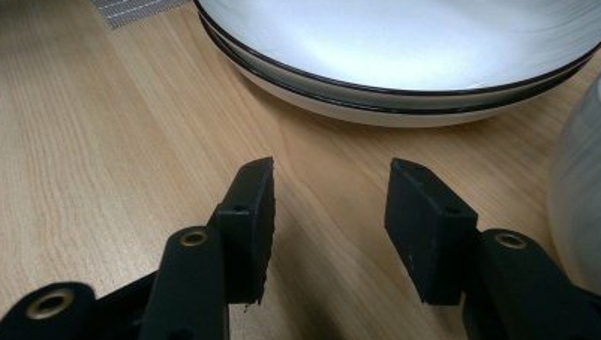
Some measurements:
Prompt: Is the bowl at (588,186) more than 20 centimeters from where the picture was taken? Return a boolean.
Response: false

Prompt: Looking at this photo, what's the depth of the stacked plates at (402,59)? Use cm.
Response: The camera is 15.3 centimeters from the stacked plates at (402,59).

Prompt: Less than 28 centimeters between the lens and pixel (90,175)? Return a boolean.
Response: true

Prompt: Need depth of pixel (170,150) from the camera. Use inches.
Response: Depth: 5.4 inches.

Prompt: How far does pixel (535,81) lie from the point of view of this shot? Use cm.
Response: Somewhere near 9.9 centimeters.

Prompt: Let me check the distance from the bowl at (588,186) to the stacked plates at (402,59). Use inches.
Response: I'd say 4.0 inches.

